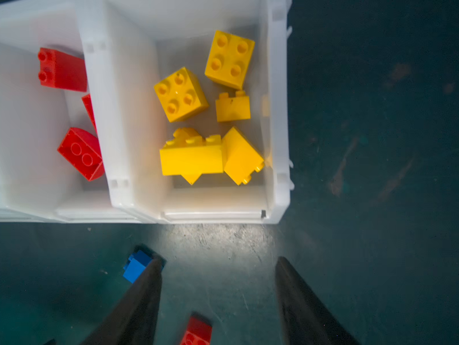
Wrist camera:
### Would moving the gripper 2.6 inches in its pointing direction leave it still before the small yellow lego at pixel column 182, row 99? Return a boolean.
true

### left or right for the red oblong lego at pixel column 62, row 73
Reply in plain English.
Left, I think.

### Camera frame question: should the TCP go up or down to point at the red oblong lego at pixel column 62, row 73? Reply in plain English.
Up, in its own frame.

### For this frame, decide whether the end effector is aligned with the yellow square brick at pixel column 232, row 107 to within 1.5 inches. Return a boolean.
false

### Operator question: how far should I jog the arm left/right and up/down to center on the small yellow lego at pixel column 182, row 99? Reply in plain English.
0.9 inches to the left and 2.3 inches up to line up with the small yellow lego at pixel column 182, row 99.

